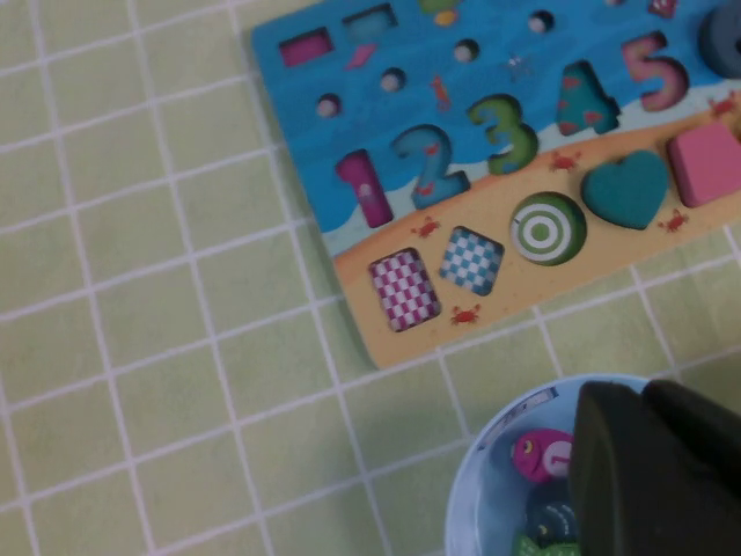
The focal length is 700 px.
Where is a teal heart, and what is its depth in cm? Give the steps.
Location: (623, 191)
Edges: (608, 221), (643, 150)
Apparent size = sqrt((643 - 608)^2 + (221 - 150)^2) = 79 px
True size ≈ 3.8 cm
Distance from the camera = focal length * true size / apparent size = 700 * 3.8 / 79 = 33.7 cm
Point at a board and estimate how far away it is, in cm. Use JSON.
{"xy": [494, 153], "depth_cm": 33.8}
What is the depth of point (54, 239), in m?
0.34
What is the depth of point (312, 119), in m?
0.35
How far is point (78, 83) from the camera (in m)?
0.36
